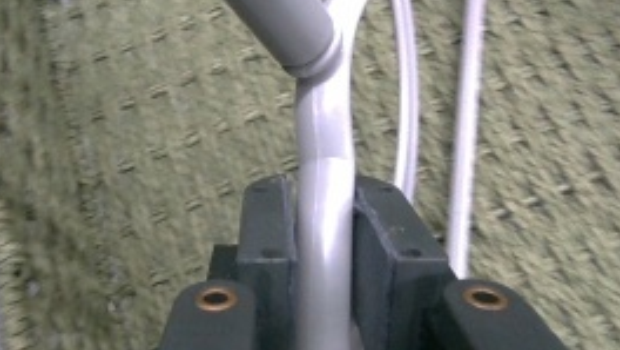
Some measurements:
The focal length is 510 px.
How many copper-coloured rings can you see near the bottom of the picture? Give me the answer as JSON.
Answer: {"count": 2}
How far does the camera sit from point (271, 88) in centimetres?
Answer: 20.6 cm
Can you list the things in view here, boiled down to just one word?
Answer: Tubing
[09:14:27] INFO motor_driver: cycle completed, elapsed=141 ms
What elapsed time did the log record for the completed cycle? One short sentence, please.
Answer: The log recorded an elapsed time of 141 ms.
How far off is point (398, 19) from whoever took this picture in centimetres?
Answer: 21.5 cm
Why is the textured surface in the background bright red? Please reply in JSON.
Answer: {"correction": "The background surface is not bright red; it is a greenish beige."}
